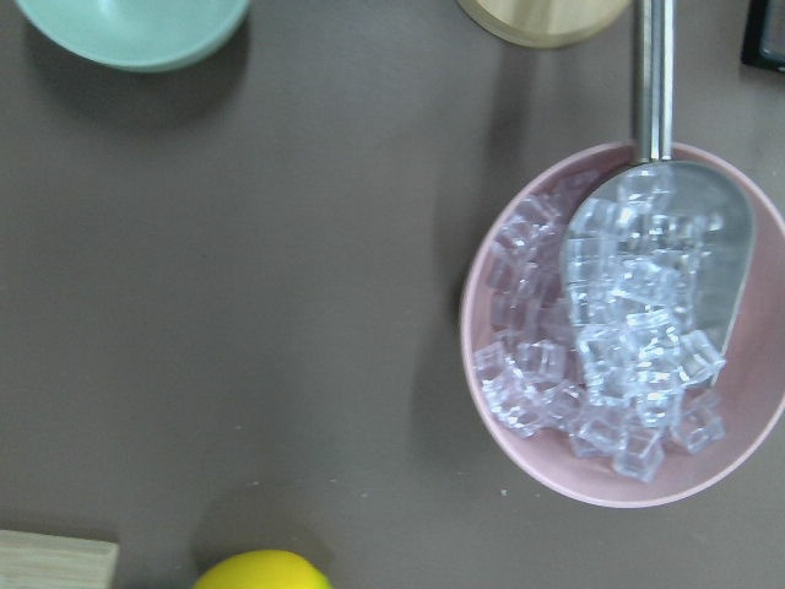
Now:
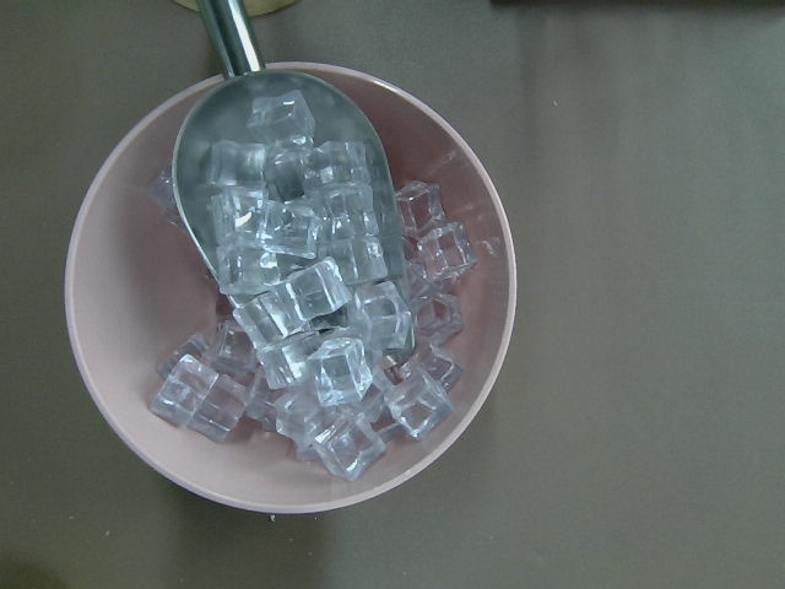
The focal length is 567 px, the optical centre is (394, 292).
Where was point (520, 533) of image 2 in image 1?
[689, 517]
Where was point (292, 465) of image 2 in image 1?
[575, 460]
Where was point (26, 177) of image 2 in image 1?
[317, 164]
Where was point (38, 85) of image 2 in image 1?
[336, 74]
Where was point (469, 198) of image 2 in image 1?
[759, 269]
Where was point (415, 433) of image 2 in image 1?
[691, 450]
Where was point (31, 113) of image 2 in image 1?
[327, 101]
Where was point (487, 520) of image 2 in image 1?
[667, 506]
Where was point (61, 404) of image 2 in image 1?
[333, 378]
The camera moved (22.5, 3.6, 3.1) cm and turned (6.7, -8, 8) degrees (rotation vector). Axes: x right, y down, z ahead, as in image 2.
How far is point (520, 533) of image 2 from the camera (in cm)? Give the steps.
Same point in image 1: (689, 517)
Lens distortion: small
With the camera's turn undone = (689, 517) rotated by (-6.7, 8, -8) degrees = (858, 567)
Disparity in x = 858 - 520 = 338 px
Pixels from centre = 858 - 394 = 464 px
Depth = (focal length * move right - pixels from centre * move ahead) / disparity = (567 * 22.5 - 464 * 3.1) / 338 = (12757.5 - 1438.4) / 338 = 11319.1 / 338 = 33.5 cm
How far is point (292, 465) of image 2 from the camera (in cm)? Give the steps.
Same point in image 1: (575, 460)
Lens distortion: small
With the camera's turn undone = (575, 460) rotated by (-6.7, 8, -8) degrees = (706, 512)
Disparity in x = 706 - 292 = 414 px
Pixels from centre = 706 - 394 = 312 px
Depth = (focal length * move right - pixels from centre * move ahead) / disparity = (567 * 22.5 - 312 * 3.1) / 414 = (12757.5 - 967.2) / 414 = 11790.3 / 414 = 28.5 cm
